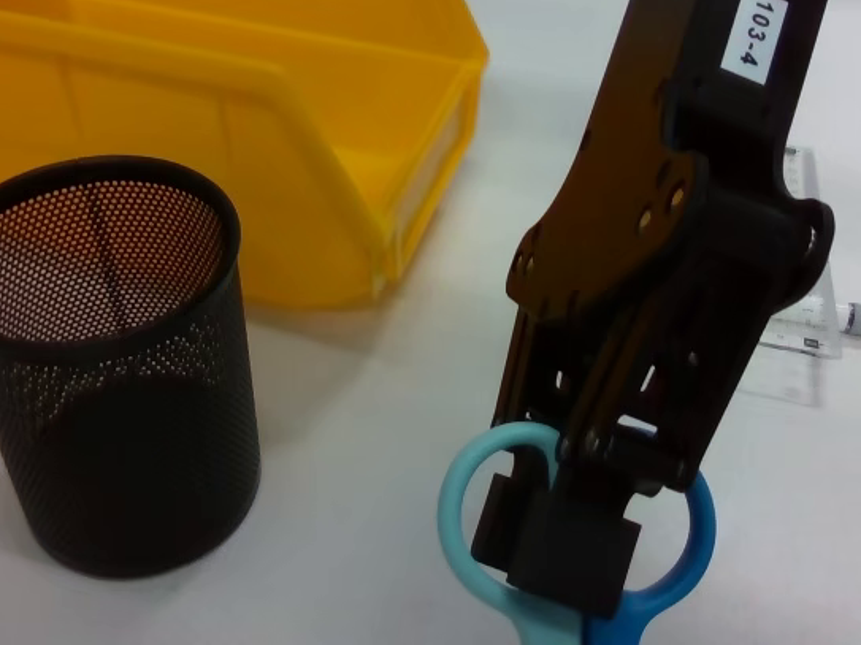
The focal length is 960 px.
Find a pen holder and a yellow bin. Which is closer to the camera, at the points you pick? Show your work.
Pen holder: pixel (100, 392), depth ~ 24.9 cm
Yellow bin: pixel (195, 59), depth ~ 31.1 cm
Comparison: 24.9 < 31.1
Closer to the camera: pen holder
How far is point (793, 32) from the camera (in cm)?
19.1
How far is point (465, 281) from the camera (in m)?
0.407
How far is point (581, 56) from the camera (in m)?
0.549
